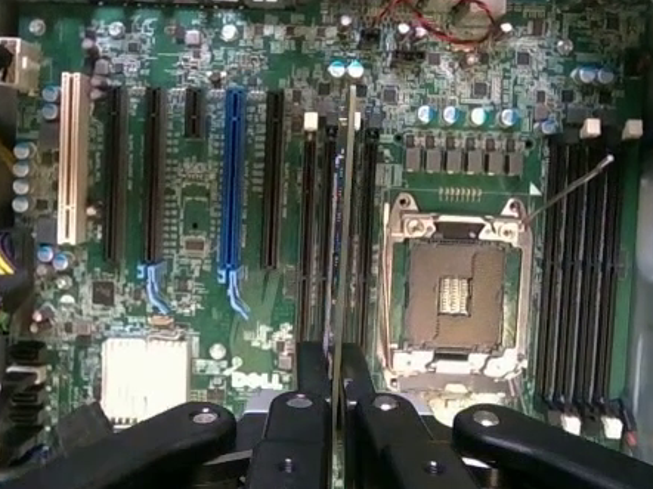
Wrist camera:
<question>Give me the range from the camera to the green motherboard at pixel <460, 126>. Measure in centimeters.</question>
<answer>30 cm</answer>
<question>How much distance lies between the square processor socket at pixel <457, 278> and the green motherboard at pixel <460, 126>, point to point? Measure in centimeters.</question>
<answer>8 cm</answer>
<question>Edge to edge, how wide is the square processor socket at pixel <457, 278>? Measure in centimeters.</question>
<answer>5 cm</answer>
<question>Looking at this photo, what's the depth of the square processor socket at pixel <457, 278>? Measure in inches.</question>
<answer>12 in</answer>
